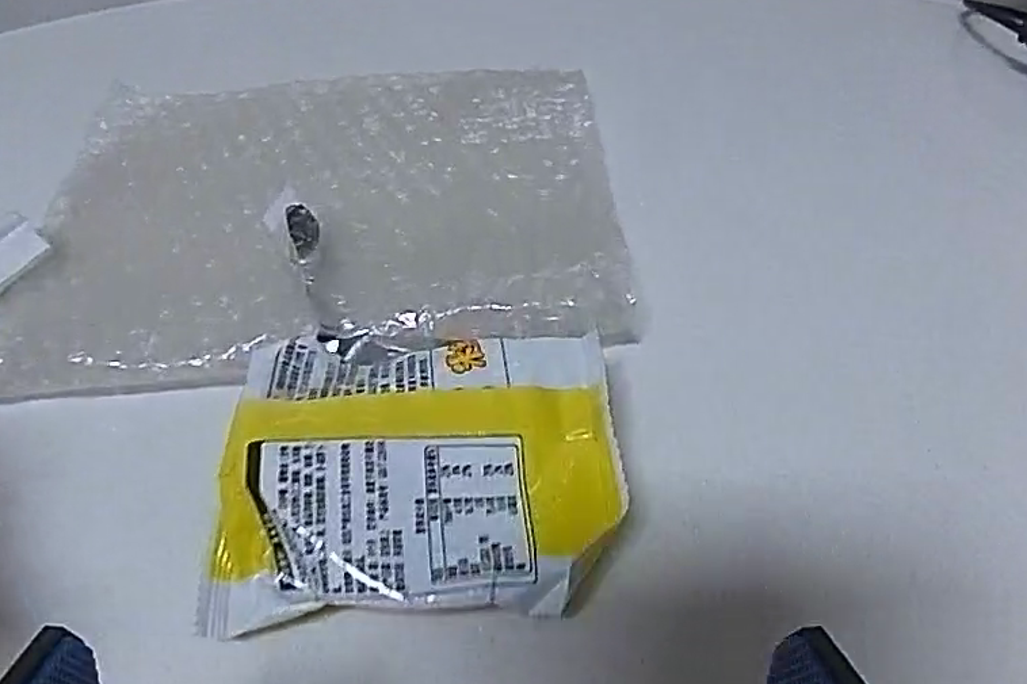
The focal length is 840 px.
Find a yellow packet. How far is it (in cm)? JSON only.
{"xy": [446, 476], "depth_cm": 19.3}
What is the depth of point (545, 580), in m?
0.182
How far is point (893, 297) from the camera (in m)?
0.244
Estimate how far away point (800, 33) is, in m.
0.361
